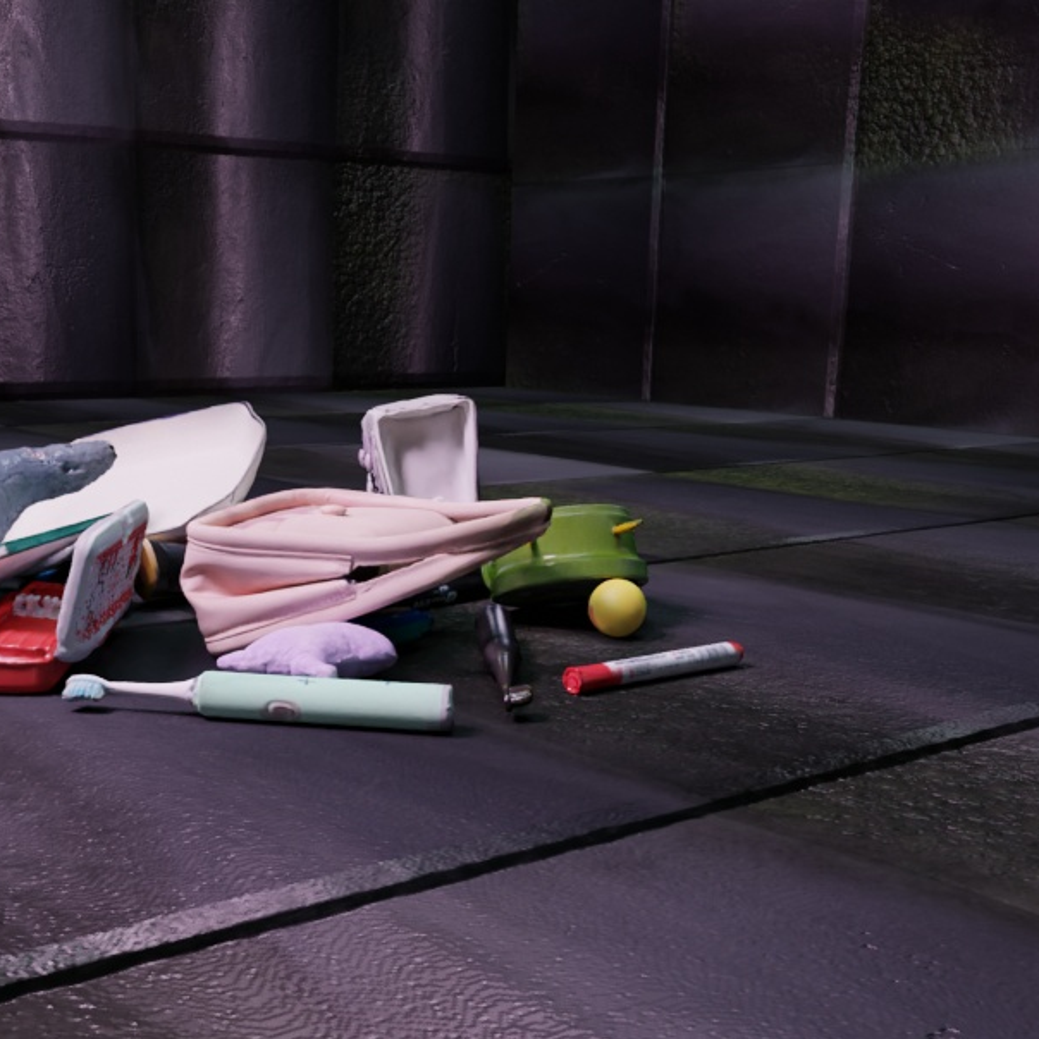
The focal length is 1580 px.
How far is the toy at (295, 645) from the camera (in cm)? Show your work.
Opposite edges: (217, 659), (396, 658)
Physical size ≈ 10.8 cm
Size in the image = sqrt((396 - 217)^2 + (659 - 658)^2) = 179 px
Distance from the camera = focal length * physical size / size in the image = 1580 * 10.8 / 179 = 95.3 cm
